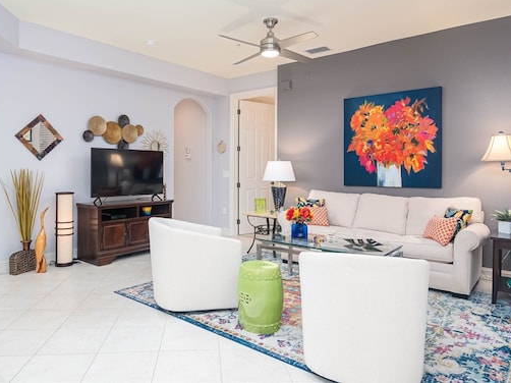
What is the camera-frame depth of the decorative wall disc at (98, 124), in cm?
515.2
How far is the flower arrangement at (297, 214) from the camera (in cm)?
379.7
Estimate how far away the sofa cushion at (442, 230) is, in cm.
367.8
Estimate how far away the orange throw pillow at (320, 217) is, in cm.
482.0
